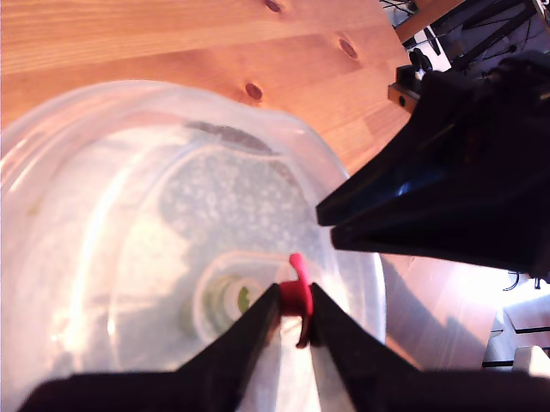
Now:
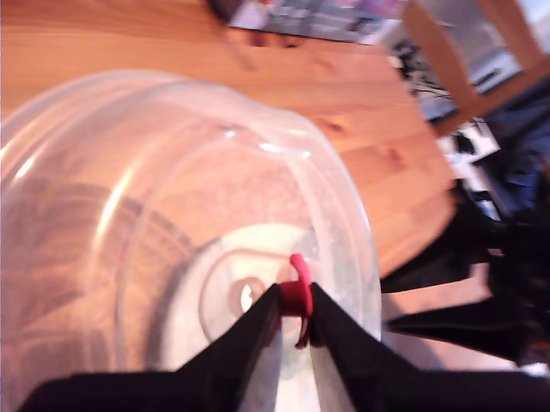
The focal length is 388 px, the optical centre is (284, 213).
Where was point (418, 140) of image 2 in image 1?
[374, 35]
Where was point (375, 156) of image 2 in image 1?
[323, 48]
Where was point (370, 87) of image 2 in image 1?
out of view
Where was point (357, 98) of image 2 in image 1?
out of view
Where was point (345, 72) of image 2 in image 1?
out of view
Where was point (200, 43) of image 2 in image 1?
out of view
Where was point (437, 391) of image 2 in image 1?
on the gripper
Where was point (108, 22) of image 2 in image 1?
out of view
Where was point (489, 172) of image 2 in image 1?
hidden
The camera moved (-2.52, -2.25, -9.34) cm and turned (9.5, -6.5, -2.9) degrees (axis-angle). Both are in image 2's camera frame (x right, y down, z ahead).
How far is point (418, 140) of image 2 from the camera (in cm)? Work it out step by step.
In image 1: (374, 35)
Lens distortion: small
Without the rotation = (374, 35) rotated by (-9.5, 6.5, 2.9) degrees = (422, 109)
Disparity in y = 109 − 140 = -31 px
Pixels from centre = 109 − 213 = -104 px
Depth = (focal length × move down − pixels from centre × move ahead) ÷ disparity = (388 × (-2.25) − (-104) × (-9.34)) ÷ (-31) = (-873 − 971.36) ÷ (-31) = -1844.36 ÷ (-31) = 59.5 cm
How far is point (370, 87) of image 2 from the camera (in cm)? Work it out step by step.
In image 1: out of view, so can't triangulate
Depth ≈ 56.6 cm
